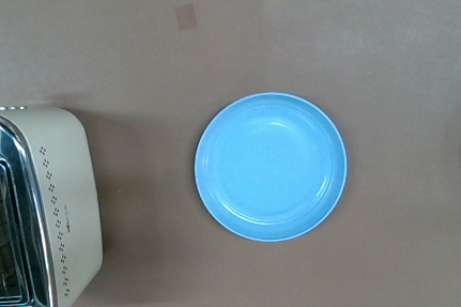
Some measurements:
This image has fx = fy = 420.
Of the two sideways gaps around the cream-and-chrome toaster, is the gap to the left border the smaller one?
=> yes
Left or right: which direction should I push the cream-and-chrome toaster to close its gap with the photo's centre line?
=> right
